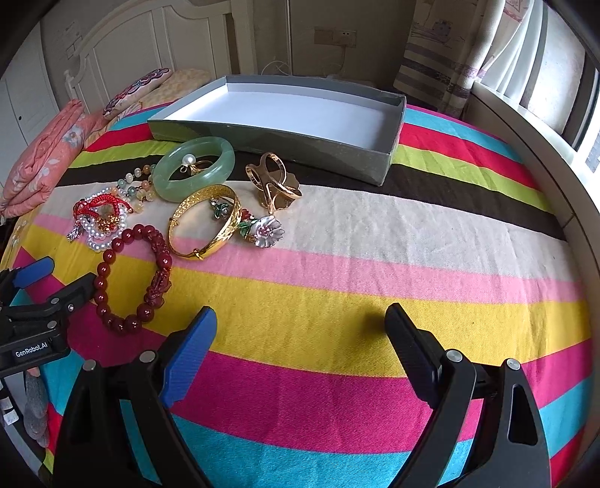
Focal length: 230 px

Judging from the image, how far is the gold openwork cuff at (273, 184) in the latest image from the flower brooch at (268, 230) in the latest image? Estimated: 1.1 inches.
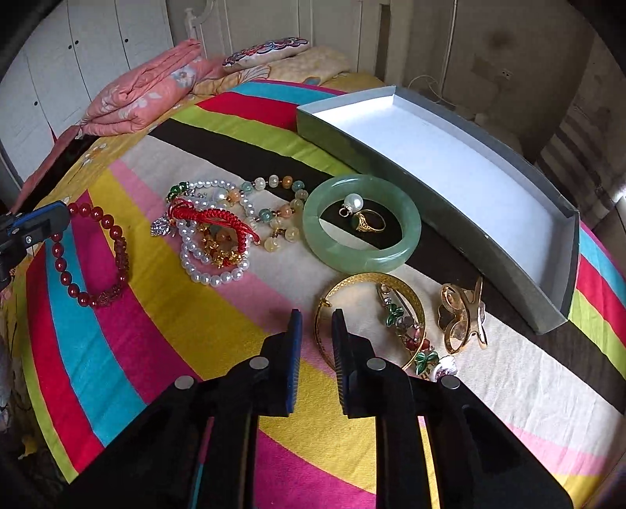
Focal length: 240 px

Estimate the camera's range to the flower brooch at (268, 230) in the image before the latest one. About 5.3 inches.
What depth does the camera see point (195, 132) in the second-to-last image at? It's 8.0 inches away.
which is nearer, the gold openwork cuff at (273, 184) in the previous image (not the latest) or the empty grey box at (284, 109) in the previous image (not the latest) The closer one is the gold openwork cuff.
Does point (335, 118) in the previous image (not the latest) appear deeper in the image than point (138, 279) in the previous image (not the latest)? yep
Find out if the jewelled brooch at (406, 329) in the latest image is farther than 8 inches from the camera nope
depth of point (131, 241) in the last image The depth is 6.6 inches.
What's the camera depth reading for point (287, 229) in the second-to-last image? Looks like 5.9 inches.
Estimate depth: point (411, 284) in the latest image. Its depth is about 5.5 inches.
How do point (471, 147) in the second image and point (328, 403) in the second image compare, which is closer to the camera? Point (328, 403) in the second image.
